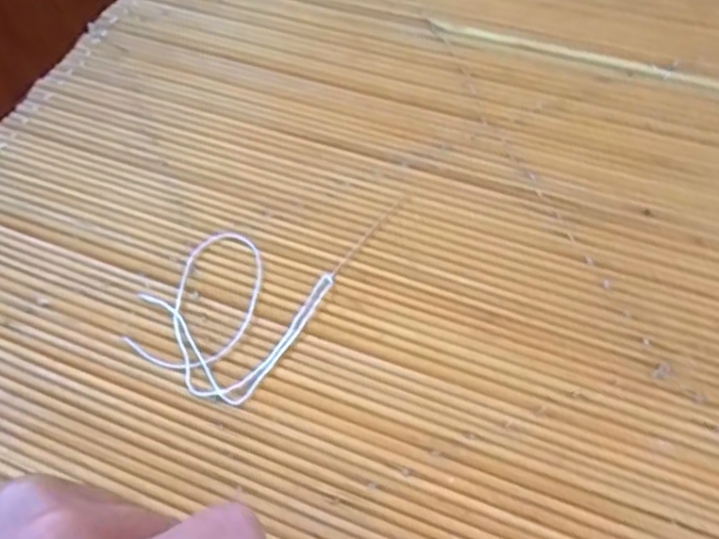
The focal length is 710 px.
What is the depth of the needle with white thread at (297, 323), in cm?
33.3
